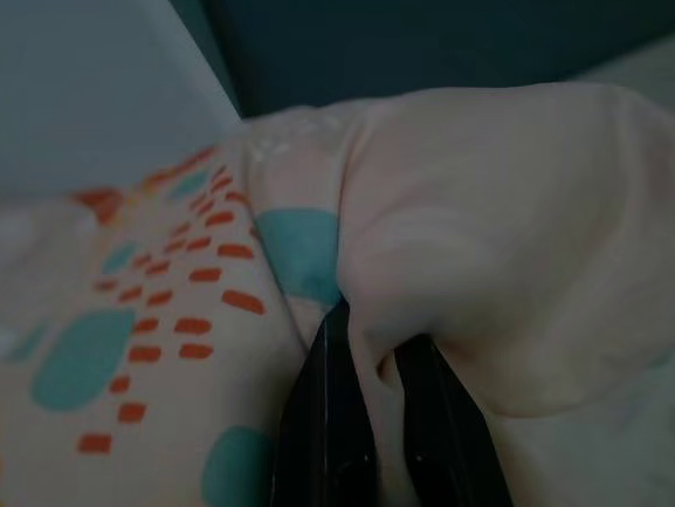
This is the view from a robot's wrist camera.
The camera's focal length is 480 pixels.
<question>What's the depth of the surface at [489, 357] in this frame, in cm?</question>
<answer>10 centimeters</answer>
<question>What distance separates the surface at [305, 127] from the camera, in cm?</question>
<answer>13 centimeters</answer>
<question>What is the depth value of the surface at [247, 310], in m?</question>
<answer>0.09 meters</answer>
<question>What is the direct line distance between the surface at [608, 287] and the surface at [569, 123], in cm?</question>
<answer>4 centimeters</answer>
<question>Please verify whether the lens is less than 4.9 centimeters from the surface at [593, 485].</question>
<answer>no</answer>
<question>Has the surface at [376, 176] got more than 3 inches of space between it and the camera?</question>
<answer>yes</answer>
